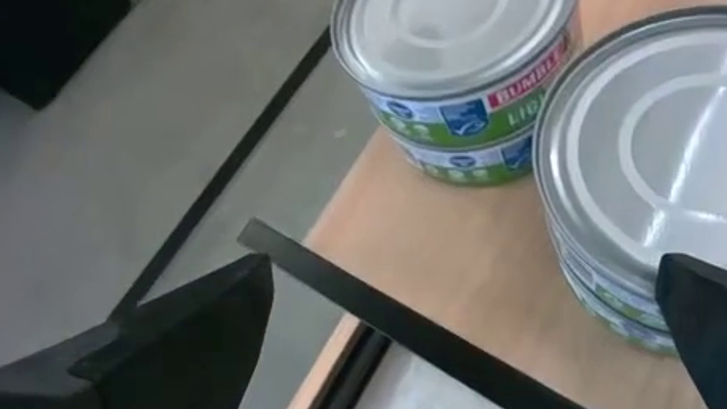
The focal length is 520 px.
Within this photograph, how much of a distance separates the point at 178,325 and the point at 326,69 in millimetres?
1663

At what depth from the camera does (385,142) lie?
22.8 centimetres

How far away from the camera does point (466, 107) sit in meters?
0.161

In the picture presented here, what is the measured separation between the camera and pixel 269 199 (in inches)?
60.66

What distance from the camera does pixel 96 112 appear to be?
2.038m

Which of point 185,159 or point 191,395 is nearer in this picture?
point 191,395

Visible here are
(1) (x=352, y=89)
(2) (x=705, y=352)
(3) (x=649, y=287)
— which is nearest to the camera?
(2) (x=705, y=352)

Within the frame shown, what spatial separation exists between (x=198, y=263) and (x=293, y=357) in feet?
1.441

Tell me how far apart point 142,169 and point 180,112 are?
23.3 cm

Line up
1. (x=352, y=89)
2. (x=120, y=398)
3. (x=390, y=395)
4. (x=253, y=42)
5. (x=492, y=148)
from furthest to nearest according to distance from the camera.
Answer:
(x=253, y=42) → (x=352, y=89) → (x=390, y=395) → (x=492, y=148) → (x=120, y=398)

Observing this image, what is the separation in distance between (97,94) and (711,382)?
2316mm

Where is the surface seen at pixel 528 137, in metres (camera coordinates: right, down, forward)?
(0.060, -0.024, 0.181)

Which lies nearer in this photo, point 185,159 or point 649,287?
point 649,287

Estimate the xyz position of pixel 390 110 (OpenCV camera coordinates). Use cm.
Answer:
(0.9, -3.2, 17.4)

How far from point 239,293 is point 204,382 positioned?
0.053 feet

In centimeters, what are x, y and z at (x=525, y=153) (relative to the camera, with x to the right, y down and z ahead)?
(6.1, -1.9, 18.8)

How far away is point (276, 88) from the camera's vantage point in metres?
1.726

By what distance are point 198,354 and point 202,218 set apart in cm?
159.2

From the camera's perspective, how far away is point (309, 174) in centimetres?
152.0

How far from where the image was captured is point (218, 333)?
8.7cm

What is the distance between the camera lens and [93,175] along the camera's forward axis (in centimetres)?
188.5

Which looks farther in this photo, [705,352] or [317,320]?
[317,320]

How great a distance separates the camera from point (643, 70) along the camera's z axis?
0.125 metres
